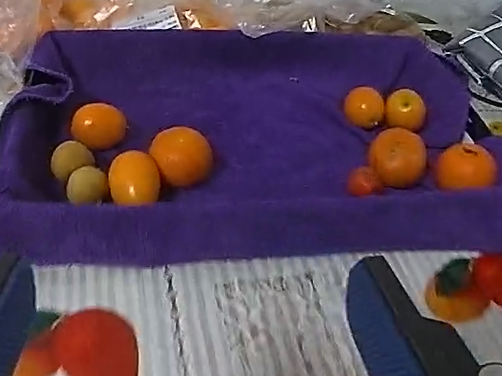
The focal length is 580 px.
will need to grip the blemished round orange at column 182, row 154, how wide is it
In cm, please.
Approx. 3.5 centimetres.
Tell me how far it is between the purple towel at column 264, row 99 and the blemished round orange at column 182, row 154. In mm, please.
Approx. 119 millimetres.
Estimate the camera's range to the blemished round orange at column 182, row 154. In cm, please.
Approx. 35.1 centimetres.
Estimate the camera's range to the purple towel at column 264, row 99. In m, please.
Approx. 0.446 metres.
